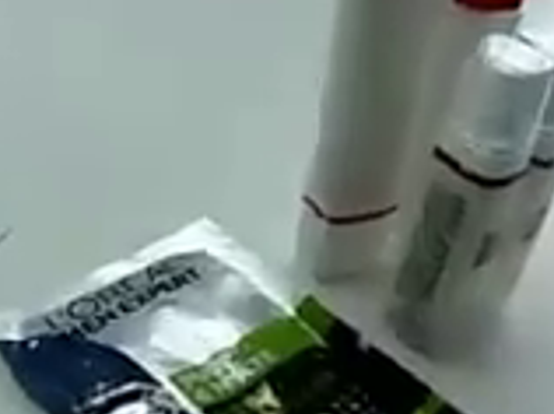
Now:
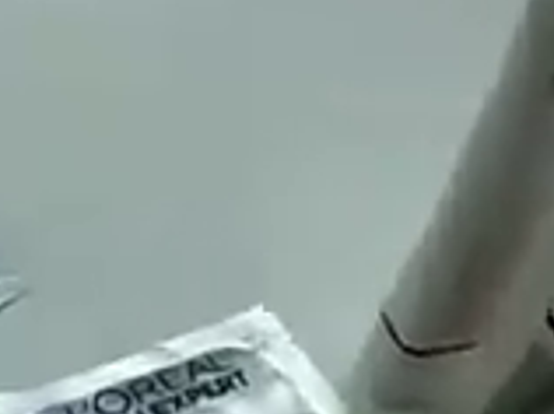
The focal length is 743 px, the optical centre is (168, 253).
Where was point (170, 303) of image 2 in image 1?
[126, 226]
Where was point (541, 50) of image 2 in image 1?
out of view
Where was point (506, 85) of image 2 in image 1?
out of view
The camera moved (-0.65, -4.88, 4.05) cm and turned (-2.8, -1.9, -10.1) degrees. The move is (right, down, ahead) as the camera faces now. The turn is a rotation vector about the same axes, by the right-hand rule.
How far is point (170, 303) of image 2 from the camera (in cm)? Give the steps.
Match in image 1: (126, 226)
Lens distortion: small
With the camera's turn undone = (126, 226) rotated by (2.8, 1.9, 10.1) degrees = (159, 185)
Shift in y = 185 - 303 = -118 px
Pixels from centre = 185 - 253 = -68 px
Depth = (focal length * move down - pixels from centre * move ahead) / shift = (743 * (-4.88) - (-68) * 4.05) / (-118) = (-3625.84 - (-275.4)) / (-118) = -3350.44 / (-118) = 28.4 cm
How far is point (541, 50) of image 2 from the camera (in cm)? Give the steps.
Match in image 1: out of view, so can't triangulate
Depth ~ 17.2 cm
